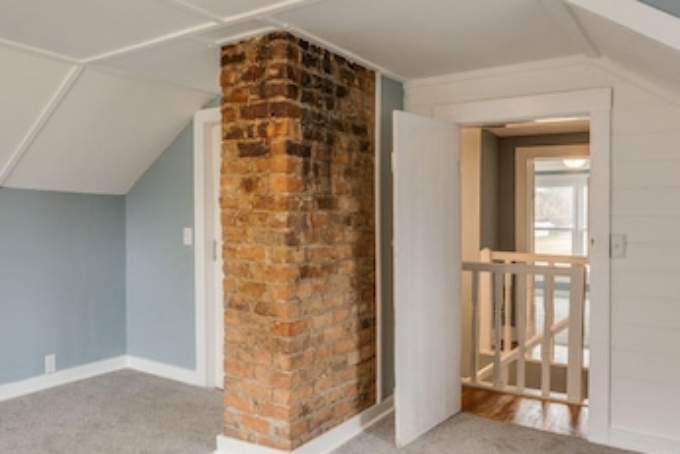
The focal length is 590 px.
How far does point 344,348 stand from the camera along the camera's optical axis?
3266mm

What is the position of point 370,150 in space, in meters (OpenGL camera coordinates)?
(0.16, 0.45, -3.53)

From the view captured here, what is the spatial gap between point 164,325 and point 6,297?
44.0 inches

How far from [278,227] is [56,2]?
1341 millimetres

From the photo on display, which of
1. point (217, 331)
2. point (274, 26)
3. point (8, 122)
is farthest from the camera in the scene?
point (217, 331)

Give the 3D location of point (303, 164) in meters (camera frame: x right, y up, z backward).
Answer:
(-0.19, 0.30, -2.87)

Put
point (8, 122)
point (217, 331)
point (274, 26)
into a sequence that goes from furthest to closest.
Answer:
1. point (217, 331)
2. point (8, 122)
3. point (274, 26)

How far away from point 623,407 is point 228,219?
2.29 m

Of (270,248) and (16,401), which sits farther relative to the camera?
(16,401)

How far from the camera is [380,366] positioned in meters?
3.63

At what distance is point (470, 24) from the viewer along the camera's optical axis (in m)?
2.75

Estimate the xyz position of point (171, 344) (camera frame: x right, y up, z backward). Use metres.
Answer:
(-1.28, -0.89, -4.35)

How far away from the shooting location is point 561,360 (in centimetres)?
651

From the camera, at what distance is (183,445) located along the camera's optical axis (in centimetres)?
308

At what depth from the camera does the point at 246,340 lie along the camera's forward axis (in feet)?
9.48

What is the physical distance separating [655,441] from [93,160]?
12.4 ft

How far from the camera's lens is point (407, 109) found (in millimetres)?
3821

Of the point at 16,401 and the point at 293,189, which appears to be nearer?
the point at 293,189

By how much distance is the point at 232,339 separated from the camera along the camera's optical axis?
2.94 meters

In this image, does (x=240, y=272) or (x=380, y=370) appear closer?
(x=240, y=272)

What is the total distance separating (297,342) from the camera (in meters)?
2.84

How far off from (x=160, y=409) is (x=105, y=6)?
242 centimetres

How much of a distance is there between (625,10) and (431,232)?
1500mm
